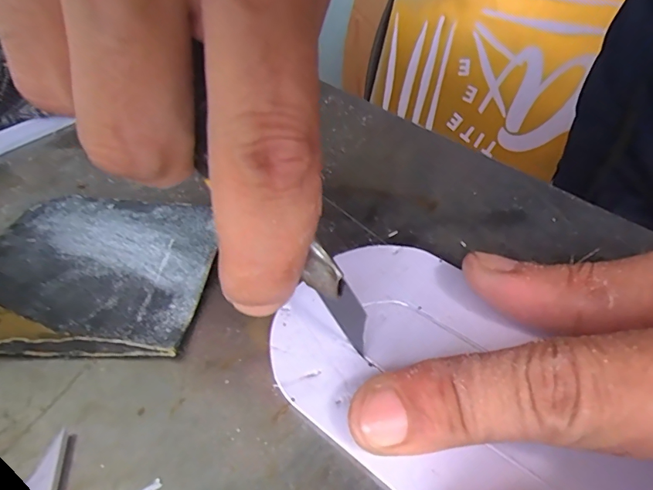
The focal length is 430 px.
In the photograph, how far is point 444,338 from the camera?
0.380 ft

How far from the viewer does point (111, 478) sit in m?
0.097

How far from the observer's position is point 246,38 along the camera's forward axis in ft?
0.240

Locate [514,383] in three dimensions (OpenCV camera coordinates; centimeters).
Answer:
(3.7, 2.8, 8.5)

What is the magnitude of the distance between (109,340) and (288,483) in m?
0.061

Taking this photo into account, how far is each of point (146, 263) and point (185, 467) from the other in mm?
65

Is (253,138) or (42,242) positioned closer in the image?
(253,138)

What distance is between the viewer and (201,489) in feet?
0.314

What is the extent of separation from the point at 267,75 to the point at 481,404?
0.249 feet

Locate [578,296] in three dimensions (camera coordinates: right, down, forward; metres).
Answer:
(0.061, 0.012, 0.104)

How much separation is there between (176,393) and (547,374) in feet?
0.282

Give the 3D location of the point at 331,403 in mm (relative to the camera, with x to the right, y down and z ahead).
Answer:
(1, 38, 105)

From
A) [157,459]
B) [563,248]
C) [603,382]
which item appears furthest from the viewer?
[563,248]

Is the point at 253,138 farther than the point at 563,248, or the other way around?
the point at 563,248

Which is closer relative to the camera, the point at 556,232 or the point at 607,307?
the point at 607,307

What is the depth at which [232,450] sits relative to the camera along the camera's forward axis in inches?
3.98

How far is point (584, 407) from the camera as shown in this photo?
0.252ft

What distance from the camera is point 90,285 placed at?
133 mm

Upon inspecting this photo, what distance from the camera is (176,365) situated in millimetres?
116

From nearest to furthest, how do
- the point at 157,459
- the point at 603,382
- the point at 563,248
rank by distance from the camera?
the point at 603,382 → the point at 157,459 → the point at 563,248

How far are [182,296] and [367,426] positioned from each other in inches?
2.60

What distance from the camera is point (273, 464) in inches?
3.89
